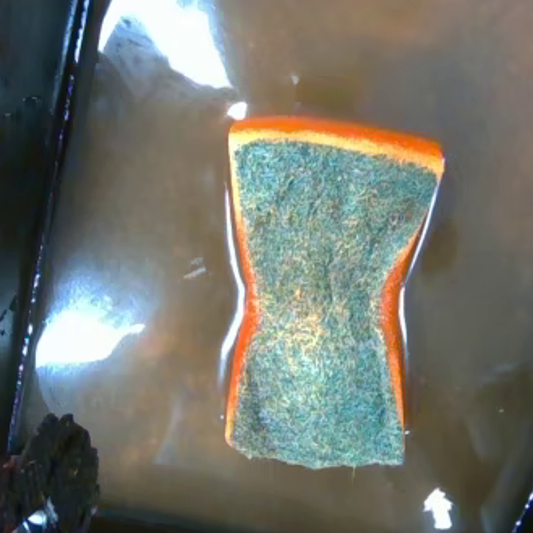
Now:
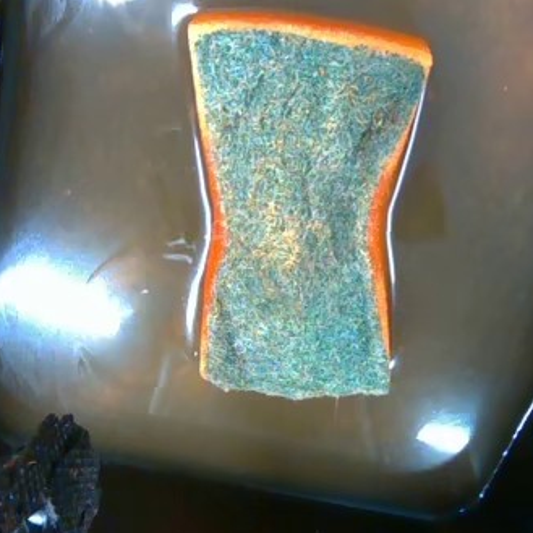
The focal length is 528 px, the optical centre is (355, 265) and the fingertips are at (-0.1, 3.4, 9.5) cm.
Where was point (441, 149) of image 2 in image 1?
[455, 228]
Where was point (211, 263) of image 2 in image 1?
[242, 336]
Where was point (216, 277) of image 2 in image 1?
[246, 350]
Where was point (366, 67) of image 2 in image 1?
[385, 175]
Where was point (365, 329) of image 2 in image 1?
[380, 402]
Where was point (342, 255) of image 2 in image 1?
[358, 334]
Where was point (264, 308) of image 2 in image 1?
[288, 383]
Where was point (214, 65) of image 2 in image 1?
[251, 171]
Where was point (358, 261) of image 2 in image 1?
[373, 339]
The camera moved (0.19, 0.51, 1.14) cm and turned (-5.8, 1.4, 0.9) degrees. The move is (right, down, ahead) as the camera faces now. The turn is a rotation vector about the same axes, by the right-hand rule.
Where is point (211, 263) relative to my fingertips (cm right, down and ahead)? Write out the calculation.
Match in image 1: (242, 336)
Lens distortion: small
Without the rotation = (242, 336) rotated by (5.8, -1.4, -0.9) degrees = (230, 284)
Disparity in y = 284 − 263 = 21 px
Pixels from centre = 284 − 265 = 19 px
Depth = (focal length × move down − pixels from centre × move ahead) ÷ disparity = (528 × 0.51 − 19 × 1.14) ÷ 21 = (269.28 − 21.66) ÷ 21 = 247.62 ÷ 21 = 11.8 cm
Right of the camera = (x − centre x) × depth ÷ focal length = (211 − 355) × 11.8 ÷ 528 = -3.2 cm
Down from the camera = (y − centre y) × depth ÷ focal length = (263 − 265) × 11.8 ÷ 528 = 0.0 cm
From the fingertips = (right, down, depth) − fingertips = (-3.2, 0.0, 11.8) − (-0.1, 3.4, 9.5) = (-3.1, -3.4, 2.3) cm
Is that point where the fingertips would close? no
